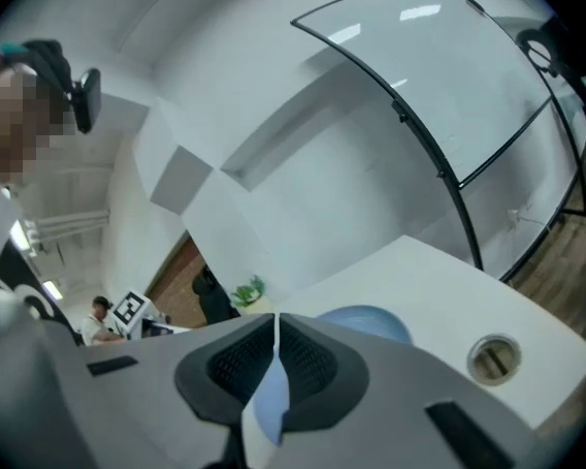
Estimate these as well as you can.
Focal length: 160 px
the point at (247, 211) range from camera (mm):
743
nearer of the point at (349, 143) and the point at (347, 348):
point at (347, 348)
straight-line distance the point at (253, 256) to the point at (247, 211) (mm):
226
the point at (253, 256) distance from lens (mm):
724
